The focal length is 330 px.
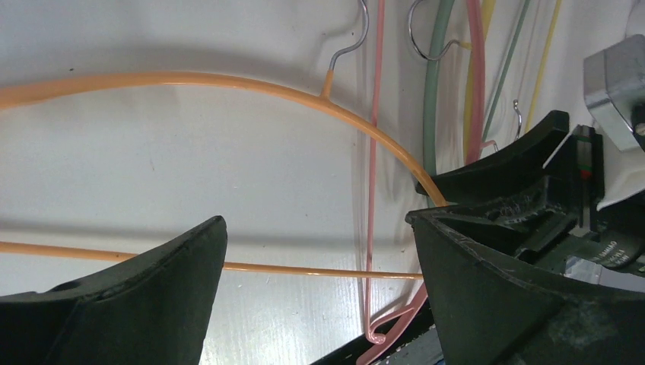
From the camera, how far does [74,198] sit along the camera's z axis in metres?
0.162

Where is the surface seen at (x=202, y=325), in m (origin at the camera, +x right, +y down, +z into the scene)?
(-0.045, 0.052, 0.120)

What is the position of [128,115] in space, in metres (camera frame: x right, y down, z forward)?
(-0.100, -0.035, 0.166)

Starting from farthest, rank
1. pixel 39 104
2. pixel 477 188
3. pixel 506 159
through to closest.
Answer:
pixel 477 188 → pixel 506 159 → pixel 39 104

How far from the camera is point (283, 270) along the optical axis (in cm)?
23.7

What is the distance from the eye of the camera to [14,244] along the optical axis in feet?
0.498

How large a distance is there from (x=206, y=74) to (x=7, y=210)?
11.2 cm

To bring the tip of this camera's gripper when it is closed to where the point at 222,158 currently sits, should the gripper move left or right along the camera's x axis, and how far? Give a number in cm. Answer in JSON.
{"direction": "left", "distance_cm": 6.0}

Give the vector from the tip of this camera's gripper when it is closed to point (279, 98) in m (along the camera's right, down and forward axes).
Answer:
(-0.027, -0.072, 0.059)

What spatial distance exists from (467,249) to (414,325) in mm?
292

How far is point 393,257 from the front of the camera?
0.999 ft

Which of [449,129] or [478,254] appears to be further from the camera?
[449,129]

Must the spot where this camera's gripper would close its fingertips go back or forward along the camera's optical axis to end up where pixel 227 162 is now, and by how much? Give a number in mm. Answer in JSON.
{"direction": "forward", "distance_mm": 51}

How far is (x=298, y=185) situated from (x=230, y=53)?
0.313 ft

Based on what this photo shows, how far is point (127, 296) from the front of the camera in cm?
7.4

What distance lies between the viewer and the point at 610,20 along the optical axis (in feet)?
1.440

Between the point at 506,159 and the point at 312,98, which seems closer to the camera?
the point at 312,98

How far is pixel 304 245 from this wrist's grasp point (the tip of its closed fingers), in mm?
101

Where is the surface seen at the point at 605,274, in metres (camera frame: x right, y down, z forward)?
(0.574, 0.186, 0.661)

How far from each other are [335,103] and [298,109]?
0.031 m

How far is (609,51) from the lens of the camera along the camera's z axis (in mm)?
157

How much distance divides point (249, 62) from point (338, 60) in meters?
0.065

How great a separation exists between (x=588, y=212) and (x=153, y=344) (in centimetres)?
21.5

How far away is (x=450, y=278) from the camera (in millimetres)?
108

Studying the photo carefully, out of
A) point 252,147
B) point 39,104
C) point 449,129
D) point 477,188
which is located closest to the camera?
point 39,104

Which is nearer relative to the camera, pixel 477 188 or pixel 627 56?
pixel 627 56

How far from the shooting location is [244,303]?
0.229m
